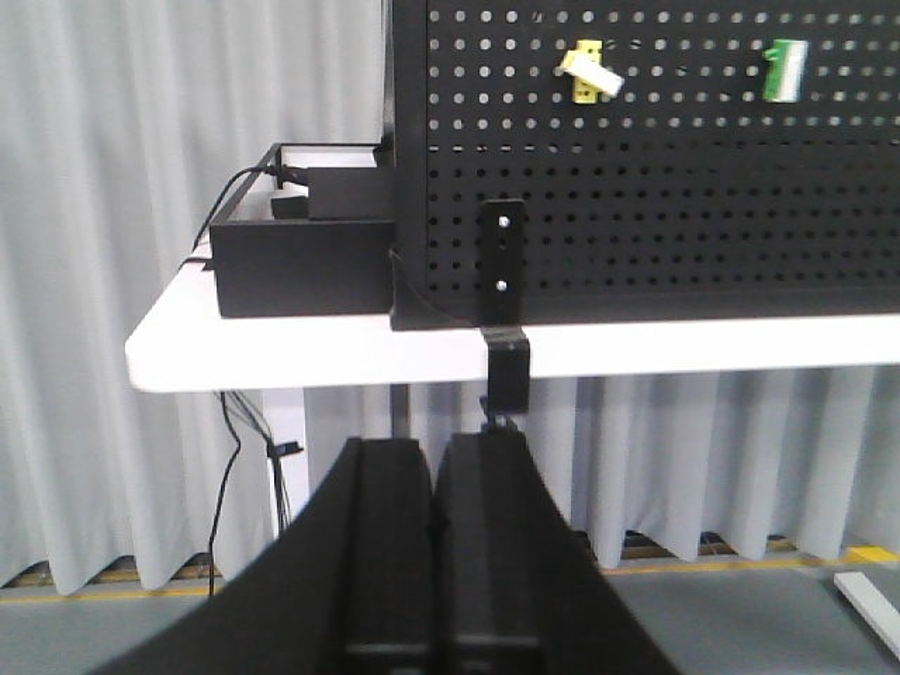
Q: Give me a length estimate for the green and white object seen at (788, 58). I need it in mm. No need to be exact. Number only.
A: 38
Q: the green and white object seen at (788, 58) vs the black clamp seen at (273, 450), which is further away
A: black clamp
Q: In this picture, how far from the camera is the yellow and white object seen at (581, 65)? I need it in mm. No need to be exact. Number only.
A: 430
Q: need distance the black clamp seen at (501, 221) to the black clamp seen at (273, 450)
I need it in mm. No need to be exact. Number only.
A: 440
